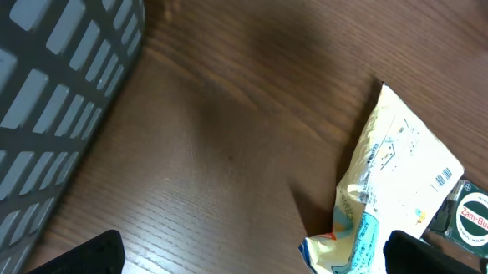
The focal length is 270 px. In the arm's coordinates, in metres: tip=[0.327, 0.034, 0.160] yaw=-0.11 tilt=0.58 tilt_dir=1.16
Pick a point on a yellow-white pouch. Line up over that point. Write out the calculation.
Yellow-white pouch: pixel (404, 171)
Going straight down, the gripper lands at: (216, 201)
Error right in the picture ≈ 0.169 m
Error up in the picture ≈ 0.031 m
Picture right, in the arm's axes = (cos(yaw), sin(yaw)) = (cos(-0.11), sin(-0.11)) = (0.994, -0.110)
Picture up, in the arm's axes = (-sin(yaw), cos(yaw)) = (0.110, 0.994)
Move = error right × picture right + error up × picture up = 0.169 × (0.994, -0.110) + 0.031 × (0.110, 0.994) = (0.171, 0.012) m
Goal = tip + move = (0.327, 0.034) + (0.171, 0.012) = (0.498, 0.046) m
Length of the move = √(0.171² + 0.012²) = 0.171 m
Lined up before moving (within 0.02 m)? 0.171 ≥ 0.02, so no
